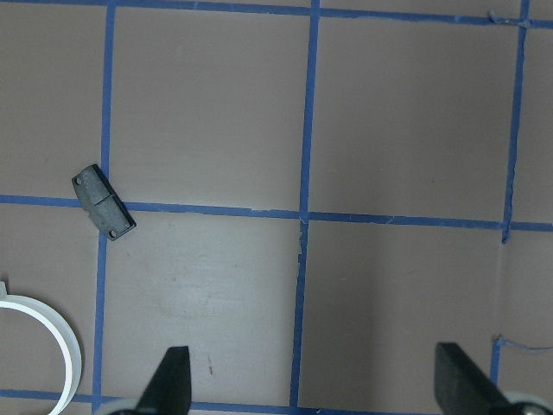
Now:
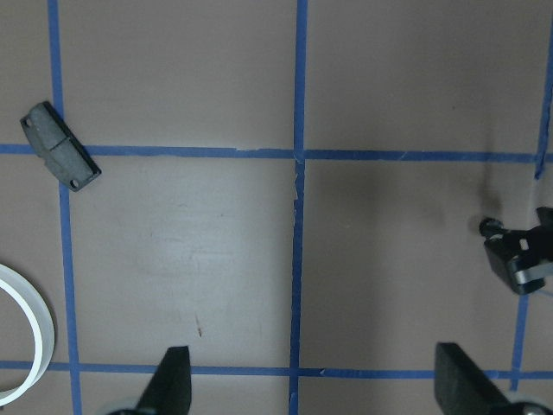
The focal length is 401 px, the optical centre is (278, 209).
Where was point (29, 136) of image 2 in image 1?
[78, 192]
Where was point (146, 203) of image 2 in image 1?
[172, 253]
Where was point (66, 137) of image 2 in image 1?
[110, 195]
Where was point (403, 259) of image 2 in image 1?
[391, 309]
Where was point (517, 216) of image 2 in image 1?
[488, 275]
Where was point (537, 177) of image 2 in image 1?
[503, 242]
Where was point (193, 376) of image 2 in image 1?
[203, 411]
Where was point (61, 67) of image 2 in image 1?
[111, 139]
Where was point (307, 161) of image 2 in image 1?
[310, 221]
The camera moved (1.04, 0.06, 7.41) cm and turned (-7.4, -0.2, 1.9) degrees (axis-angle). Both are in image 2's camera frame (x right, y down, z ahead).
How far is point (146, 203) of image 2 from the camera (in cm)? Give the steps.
Match in image 1: (172, 253)
Lens distortion: small
With the camera's turn undone = (172, 253) rotated by (7.4, 0.2, -1.9) degrees = (175, 204)
Disparity in x = 175 - 146 = 29 px
Pixels from centre = 175 - 278 = -103 px
Depth = (focal length * move right - pixels from centre * move ahead) / disparity = (401 * 1.04 - (-103) * 7.41) / 29 = (417.04 - (-763.23)) / 29 = 1180.27 / 29 = 40.7 cm
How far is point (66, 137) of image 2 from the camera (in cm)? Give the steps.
Match in image 1: (110, 195)
Lens distortion: small
With the camera's turn undone = (110, 195) rotated by (7.4, 0.2, -1.9) degrees = (108, 148)
Disparity in x = 108 - 66 = 42 px
Pixels from centre = 108 - 278 = -170 px
Depth = (focal length * move right - pixels from centre * move ahead) / disparity = (401 * 1.04 - (-170) * 7.41) / 42 = (417.04 - (-1259.7)) / 42 = 1676.74 / 42 = 39.9 cm
